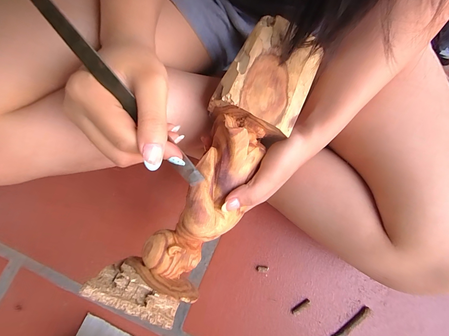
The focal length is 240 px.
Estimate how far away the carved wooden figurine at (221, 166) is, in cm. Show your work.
Opposite edges: (305, 47), (128, 314)
Physical size: about 31.0 cm
Size in pixels = sqrt((305 - 128)^2 + (314 - 47)^2) = 320 px
Distance from the camera = focal length * physical size / size in pixels = 240 * 31.0 / 320 = 23.2 cm
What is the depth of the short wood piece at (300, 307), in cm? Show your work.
Opposite edges: (291, 313), (310, 300)
Physical size: about 3.4 cm
Size in pixels = sqrt((310 - 291)^2 + (313 - 300)^2) = 23 px
Distance from the camera = focal length * physical size / size in pixels = 240 * 3.4 / 23 = 35.5 cm
